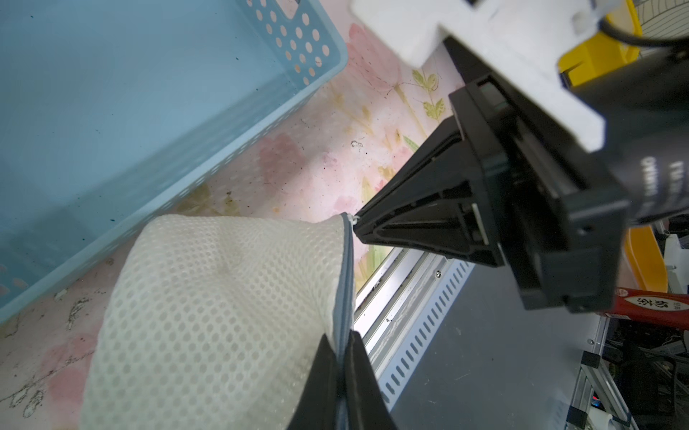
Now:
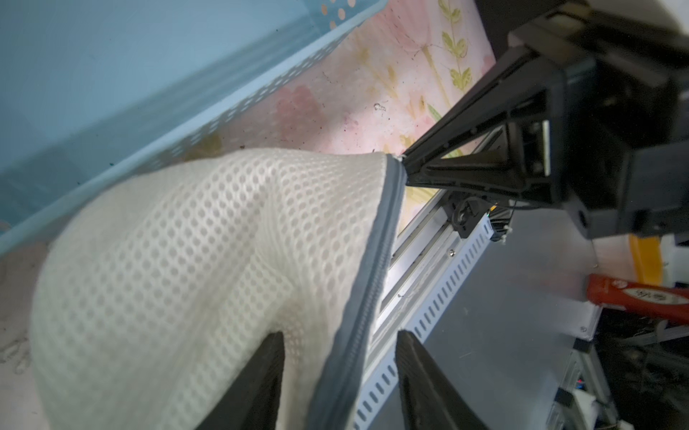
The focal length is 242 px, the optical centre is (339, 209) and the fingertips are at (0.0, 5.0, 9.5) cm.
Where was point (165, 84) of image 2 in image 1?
[159, 146]
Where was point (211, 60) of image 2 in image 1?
[199, 121]
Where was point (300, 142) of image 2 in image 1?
[282, 183]
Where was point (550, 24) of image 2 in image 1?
[480, 96]
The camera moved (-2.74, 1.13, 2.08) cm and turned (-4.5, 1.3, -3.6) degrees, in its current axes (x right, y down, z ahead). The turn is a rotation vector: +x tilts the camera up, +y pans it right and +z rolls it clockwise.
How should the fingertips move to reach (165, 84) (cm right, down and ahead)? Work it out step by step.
Match in image 1: (159, 146)
Lens distortion: small, but non-square pixels can throw off triangulation
Depth by eye ≈ 18.7 cm
Right of the camera ≈ -13.5 cm
Down from the camera ≈ -9.0 cm
Offset = (right, down, depth) − fingertips = (-13.5, -9.0, 18.7) − (0.0, 5.0, 9.5) = (-13.5, -14.0, 9.2) cm
Between the fingers? no
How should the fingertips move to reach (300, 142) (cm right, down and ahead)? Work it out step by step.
Match in image 1: (282, 183)
Lens distortion: small
Corrected for the turn = (282, 183) rotated by (4.5, -1.3, 3.6) degrees = (278, 160)
Shift in x = 278 − 300 = -22 px
Pixels from centre = 278 − 339 = -61 px
Depth = (focal length × move right − pixels from centre × move ahead) ÷ shift = (242 × (-2.74) − (-61) × 2.08) ÷ (-22) = (-663.08 − (-126.88)) ÷ (-22) = -536.2 ÷ (-22) = 24.4 cm
Right of the camera ≈ -4.0 cm
Down from the camera ≈ -6.3 cm
Offset = (right, down, depth) − fingertips = (-4.0, -6.3, 24.4) − (0.0, 5.0, 9.5) = (-4.0, -11.3, 14.9) cm
Between the fingers? no
